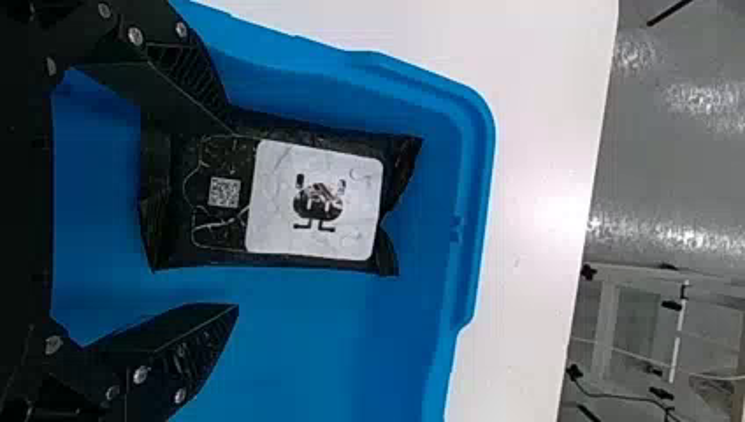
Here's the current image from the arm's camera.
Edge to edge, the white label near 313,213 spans 0.07 meters.
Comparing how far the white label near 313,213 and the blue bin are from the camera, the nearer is the white label.
